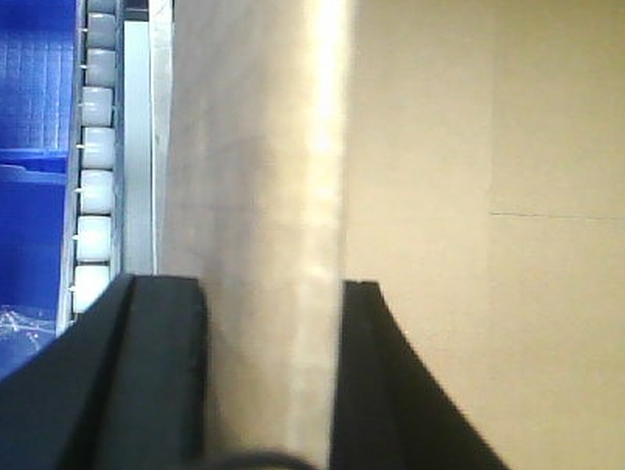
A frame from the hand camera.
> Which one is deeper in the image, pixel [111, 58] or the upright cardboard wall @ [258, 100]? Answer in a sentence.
Of the upright cardboard wall @ [258, 100] and pixel [111, 58], the more distant from the viewpoint is pixel [111, 58].
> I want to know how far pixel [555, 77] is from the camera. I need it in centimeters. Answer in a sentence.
From the viewpoint of this photo, pixel [555, 77] is 36.9 centimeters away.
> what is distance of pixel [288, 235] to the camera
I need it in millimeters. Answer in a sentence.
From the viewpoint of this photo, pixel [288, 235] is 84 millimeters away.
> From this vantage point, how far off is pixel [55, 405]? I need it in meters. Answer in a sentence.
The depth of pixel [55, 405] is 0.079 meters.
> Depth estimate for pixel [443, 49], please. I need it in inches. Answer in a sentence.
In this image, the depth of pixel [443, 49] is roughly 13.7 inches.
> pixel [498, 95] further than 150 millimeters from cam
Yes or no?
Yes
